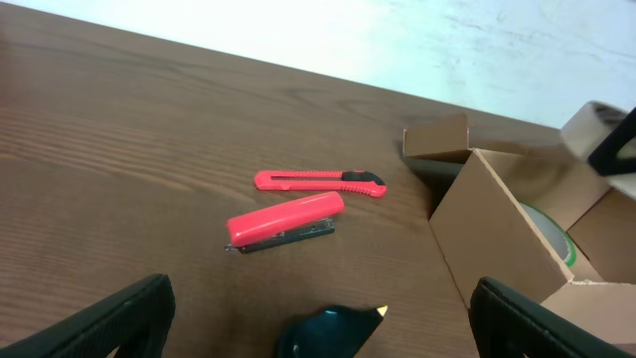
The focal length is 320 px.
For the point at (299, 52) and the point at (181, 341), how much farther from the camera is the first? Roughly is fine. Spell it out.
thirty-six centimetres
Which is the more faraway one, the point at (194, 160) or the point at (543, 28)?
the point at (543, 28)
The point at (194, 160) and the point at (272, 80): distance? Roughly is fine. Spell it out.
twenty-four centimetres
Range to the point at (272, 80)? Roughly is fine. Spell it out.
fifty-three centimetres
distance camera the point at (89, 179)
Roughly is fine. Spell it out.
thirty centimetres
